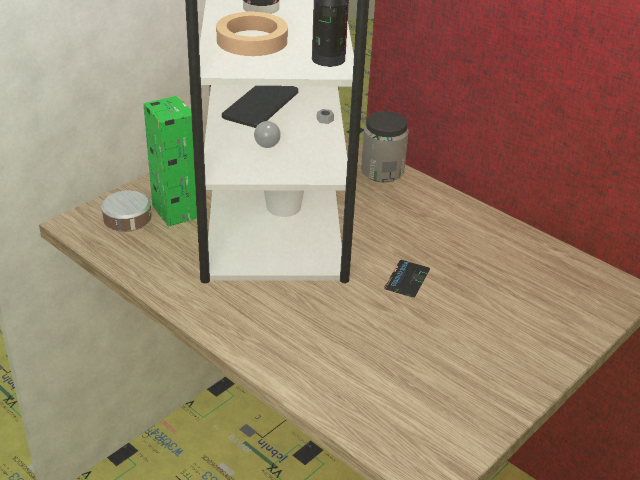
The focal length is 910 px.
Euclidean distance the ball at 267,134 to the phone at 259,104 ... 0.15 m
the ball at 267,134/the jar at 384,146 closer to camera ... the ball
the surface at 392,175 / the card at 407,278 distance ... 0.29 m
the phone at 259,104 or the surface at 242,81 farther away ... the phone at 259,104
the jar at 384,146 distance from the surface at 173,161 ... 0.40 m
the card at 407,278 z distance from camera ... 1.51 m
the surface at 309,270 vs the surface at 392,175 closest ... the surface at 309,270
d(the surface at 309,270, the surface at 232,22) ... 0.41 m
